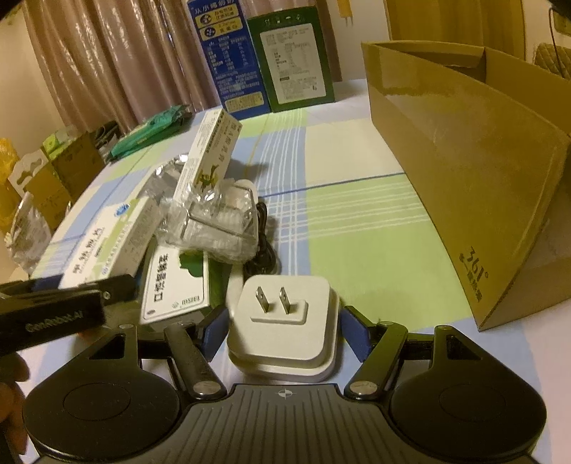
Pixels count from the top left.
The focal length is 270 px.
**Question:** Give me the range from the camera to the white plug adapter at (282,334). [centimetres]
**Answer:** Roughly 11.9 cm.

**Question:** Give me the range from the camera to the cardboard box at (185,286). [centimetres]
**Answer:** Roughly 17.8 cm.

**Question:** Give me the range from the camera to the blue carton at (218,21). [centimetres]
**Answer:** Roughly 33.7 cm.

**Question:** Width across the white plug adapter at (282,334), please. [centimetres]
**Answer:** About 5.2 cm, judging by the image.

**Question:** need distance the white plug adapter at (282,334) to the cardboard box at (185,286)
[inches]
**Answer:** Close to 3.6 in.

